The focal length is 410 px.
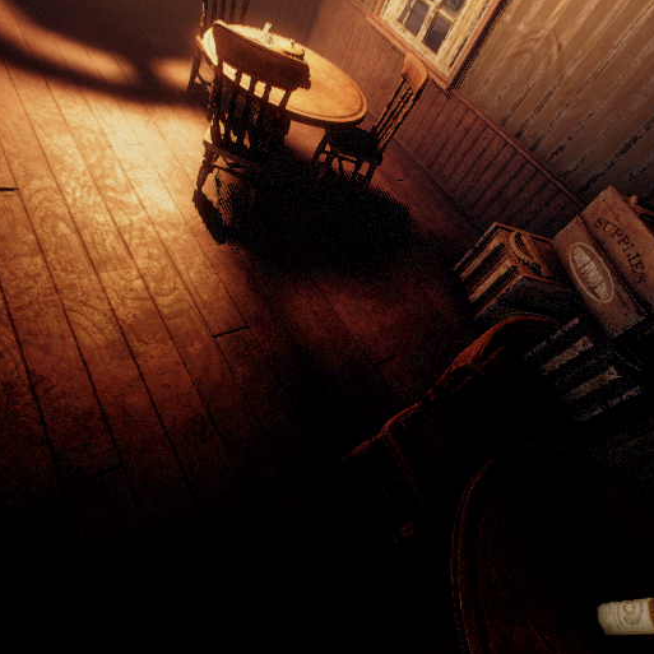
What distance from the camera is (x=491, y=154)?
184 inches

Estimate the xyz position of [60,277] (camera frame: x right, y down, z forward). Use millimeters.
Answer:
(-1591, -290, 2339)

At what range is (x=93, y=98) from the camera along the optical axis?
352cm

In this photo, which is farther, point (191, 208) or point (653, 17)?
point (653, 17)

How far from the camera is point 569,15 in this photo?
3946 millimetres

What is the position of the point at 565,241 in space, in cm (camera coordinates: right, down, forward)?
(198, -70, 359)

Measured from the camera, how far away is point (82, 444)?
1849 mm

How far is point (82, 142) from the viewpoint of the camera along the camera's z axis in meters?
3.12

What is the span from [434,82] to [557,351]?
3.48 m

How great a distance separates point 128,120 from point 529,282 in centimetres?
363

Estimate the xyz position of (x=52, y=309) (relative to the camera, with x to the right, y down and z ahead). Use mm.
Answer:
(-1545, -95, 2198)

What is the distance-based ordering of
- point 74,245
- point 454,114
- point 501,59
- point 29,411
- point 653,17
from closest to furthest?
1. point 29,411
2. point 74,245
3. point 653,17
4. point 501,59
5. point 454,114

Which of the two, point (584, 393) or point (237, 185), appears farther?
point (237, 185)

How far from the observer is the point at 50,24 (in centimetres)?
396

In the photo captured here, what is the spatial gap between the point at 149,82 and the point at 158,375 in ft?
11.0

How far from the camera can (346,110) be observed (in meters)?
3.38

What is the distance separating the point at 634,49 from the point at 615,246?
5.97 feet

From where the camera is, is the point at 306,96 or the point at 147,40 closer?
the point at 306,96

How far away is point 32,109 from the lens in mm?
3128

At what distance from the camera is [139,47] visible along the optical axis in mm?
4375

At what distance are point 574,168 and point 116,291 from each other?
424cm

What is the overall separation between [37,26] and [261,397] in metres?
4.32

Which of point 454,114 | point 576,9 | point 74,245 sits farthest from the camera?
point 454,114
